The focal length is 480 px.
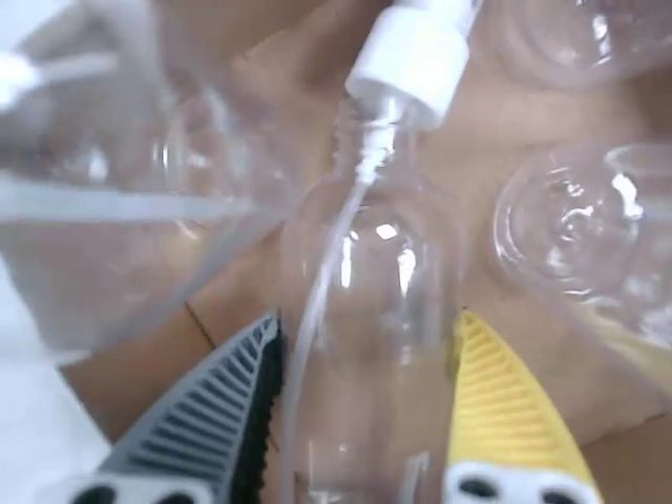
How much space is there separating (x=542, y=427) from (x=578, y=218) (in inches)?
2.60

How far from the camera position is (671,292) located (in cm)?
12.7

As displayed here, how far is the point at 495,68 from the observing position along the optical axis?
0.13m

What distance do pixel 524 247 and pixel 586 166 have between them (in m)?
0.03

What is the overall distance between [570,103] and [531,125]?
0.036 ft

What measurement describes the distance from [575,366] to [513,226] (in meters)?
0.05

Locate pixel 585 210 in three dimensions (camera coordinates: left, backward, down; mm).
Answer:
(-70, -129, -10)

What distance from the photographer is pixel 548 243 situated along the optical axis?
5.15 inches

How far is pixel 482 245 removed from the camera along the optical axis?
0.13 metres

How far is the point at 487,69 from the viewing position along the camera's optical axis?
127 millimetres

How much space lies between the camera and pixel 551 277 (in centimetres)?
13.2

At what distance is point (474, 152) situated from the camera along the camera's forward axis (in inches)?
5.16

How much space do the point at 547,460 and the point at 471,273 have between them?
0.207ft

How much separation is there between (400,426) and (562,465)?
0.099 ft

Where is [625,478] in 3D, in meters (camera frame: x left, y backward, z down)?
(-0.084, -0.133, 0.065)

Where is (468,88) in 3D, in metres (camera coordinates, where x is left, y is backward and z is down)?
(-0.039, -0.129, -0.042)

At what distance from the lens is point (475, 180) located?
13.2 centimetres

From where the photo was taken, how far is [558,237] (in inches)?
5.13
